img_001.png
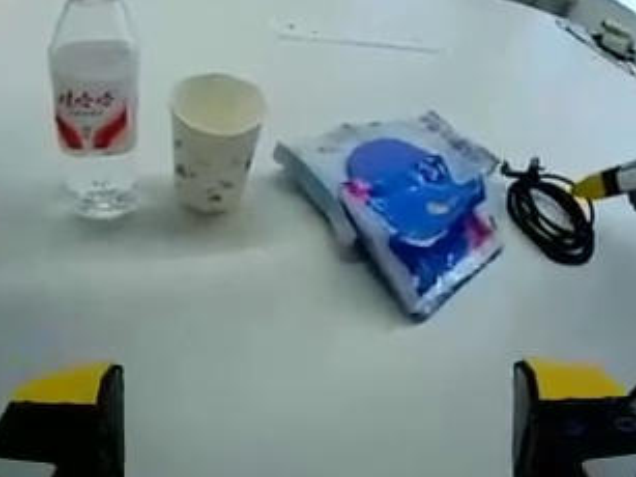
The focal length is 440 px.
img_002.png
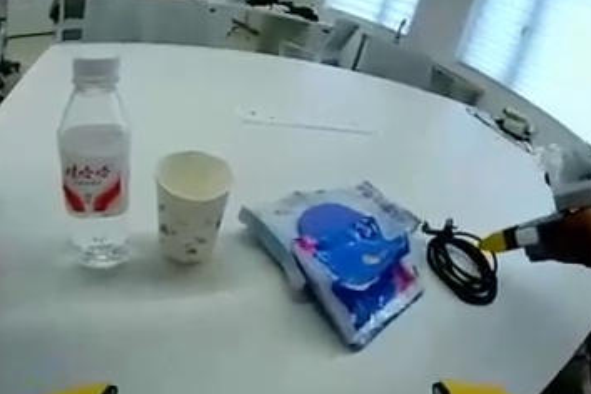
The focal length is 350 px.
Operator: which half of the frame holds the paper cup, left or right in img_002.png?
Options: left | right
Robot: left
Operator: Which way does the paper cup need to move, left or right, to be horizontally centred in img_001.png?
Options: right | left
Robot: right
